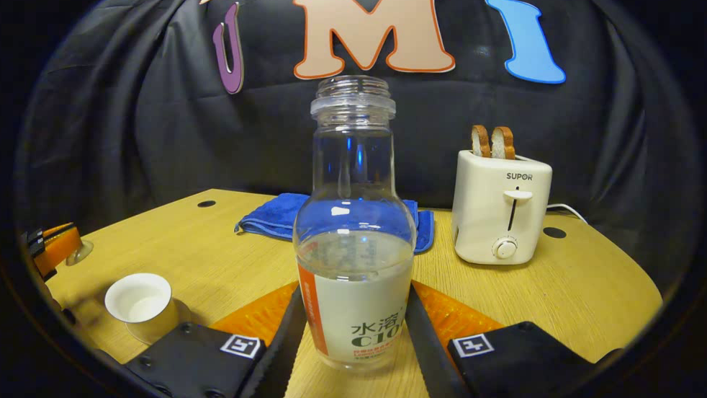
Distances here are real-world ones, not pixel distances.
The distance separating the spot at pixel (492, 244) and the spot at pixel (312, 65) is roughly 54.8 centimeters.
The distance separating the spot at pixel (284, 127) and the spot at pixel (483, 225) is roughly 50.8 centimeters.
The distance separating the spot at pixel (255, 63) and the spot at pixel (401, 152) is roughly 48.7 centimeters.
The distance between the lens and the spot at pixel (483, 225) is 26.1 centimeters.
The spot at pixel (312, 65) appears at a camera distance of 45.3 centimeters.
